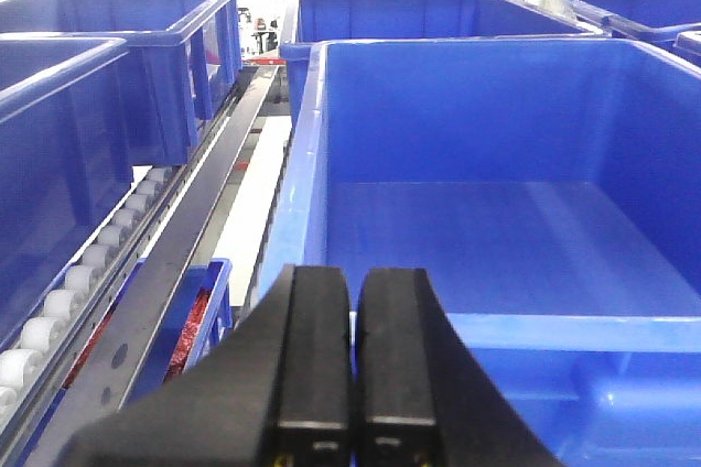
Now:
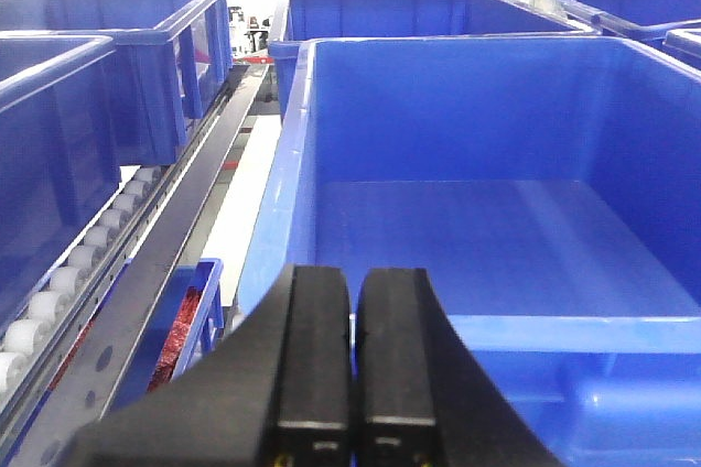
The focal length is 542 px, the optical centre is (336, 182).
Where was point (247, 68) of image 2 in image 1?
[256, 70]
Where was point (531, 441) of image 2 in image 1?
on the gripper
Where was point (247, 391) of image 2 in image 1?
on the gripper
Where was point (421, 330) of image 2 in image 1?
on the gripper
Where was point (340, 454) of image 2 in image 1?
on the gripper
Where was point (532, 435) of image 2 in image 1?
on the gripper
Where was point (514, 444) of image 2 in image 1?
on the gripper
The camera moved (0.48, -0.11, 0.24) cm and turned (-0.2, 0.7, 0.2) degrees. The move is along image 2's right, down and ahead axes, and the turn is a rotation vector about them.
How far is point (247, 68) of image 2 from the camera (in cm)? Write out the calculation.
Match in image 1: (256, 70)
Lens distortion: small
Corrected for the turn = (256, 70) rotated by (0.2, -0.7, -0.2) degrees = (249, 68)
Shift in x = 249 - 247 = 2 px, too small to triangulate
Depth by eye: about 104.2 cm
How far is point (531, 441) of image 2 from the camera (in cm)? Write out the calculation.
Match in image 1: it moves with the camera, so can't triangulate
Depth by eye: about 6.9 cm
